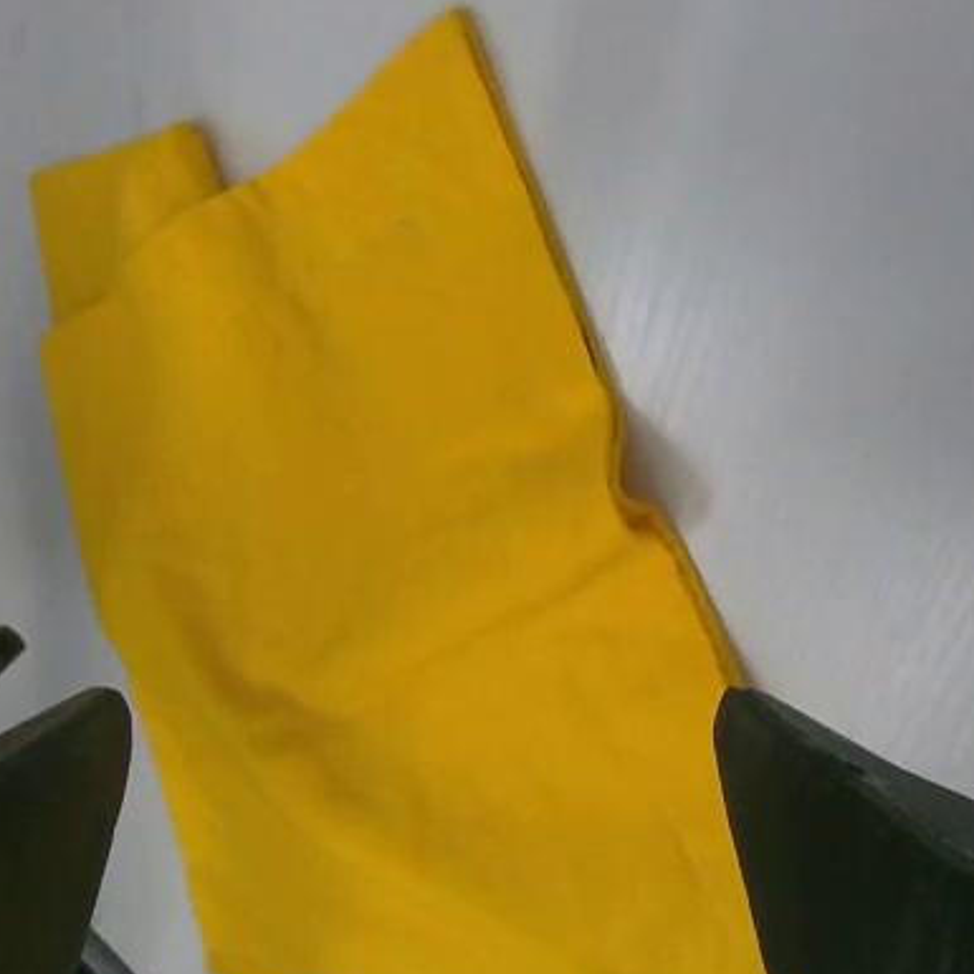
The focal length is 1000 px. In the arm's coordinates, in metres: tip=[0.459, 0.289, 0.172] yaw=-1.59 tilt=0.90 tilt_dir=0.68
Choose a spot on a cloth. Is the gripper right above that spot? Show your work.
Cloth: pixel (431, 666)
Going straight down, the gripper lands at: (775, 548)
Error right in the image ~ -0.118 m
Error up in the image ~ -0.058 m
Image right, in the arm's axes = (cos(yaw), sin(yaw)) = (cos(-1.59), sin(-1.59)) = (-0.019, -1.000)
Image up, in the arm's axes = (-sin(yaw), cos(yaw)) = (1.000, -0.019)
Move = error right * image right + error up * image up = -0.118 * (-0.019, -1.000) + (-0.058) * (1.000, -0.019) = (-0.056, 0.119) m
Goal = tip + move = (0.459, 0.289) + (-0.056, 0.119) = (0.403, 0.408) m
Distance to move = sqrt((-0.056)**2 + 0.119**2) = 0.132 m
Lined up (within 0.02 m)? 0.132 >= 0.02, so no
